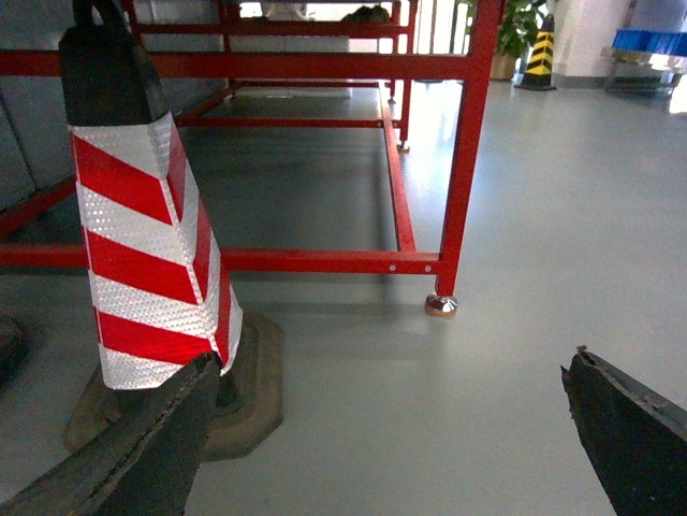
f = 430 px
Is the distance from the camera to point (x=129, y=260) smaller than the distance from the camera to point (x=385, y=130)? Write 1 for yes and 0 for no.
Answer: 1
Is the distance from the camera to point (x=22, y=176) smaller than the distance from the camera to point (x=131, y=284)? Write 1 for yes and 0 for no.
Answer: 0
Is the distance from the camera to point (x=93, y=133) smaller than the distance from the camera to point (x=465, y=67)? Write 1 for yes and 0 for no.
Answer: 1
